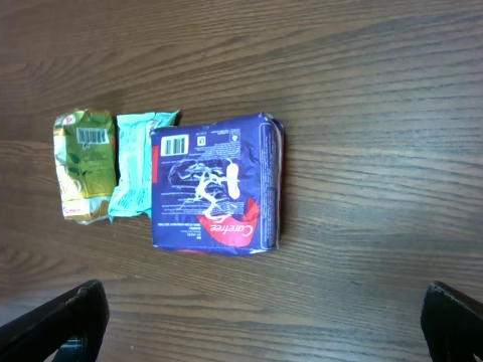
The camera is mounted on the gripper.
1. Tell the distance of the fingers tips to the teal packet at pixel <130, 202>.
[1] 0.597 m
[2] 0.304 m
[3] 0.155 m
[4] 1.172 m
2
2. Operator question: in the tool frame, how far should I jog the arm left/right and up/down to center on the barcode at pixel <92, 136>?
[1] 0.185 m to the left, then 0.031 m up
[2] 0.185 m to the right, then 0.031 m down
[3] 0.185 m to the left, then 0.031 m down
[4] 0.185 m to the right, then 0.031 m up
3
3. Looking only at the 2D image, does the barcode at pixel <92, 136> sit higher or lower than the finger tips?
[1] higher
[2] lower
1
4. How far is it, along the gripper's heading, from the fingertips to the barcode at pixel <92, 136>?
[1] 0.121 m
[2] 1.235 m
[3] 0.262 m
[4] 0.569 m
3
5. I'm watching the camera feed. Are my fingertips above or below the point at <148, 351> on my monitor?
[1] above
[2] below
1
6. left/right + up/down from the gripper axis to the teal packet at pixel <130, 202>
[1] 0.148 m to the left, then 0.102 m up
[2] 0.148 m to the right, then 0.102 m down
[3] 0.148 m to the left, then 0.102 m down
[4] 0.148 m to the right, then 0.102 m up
3
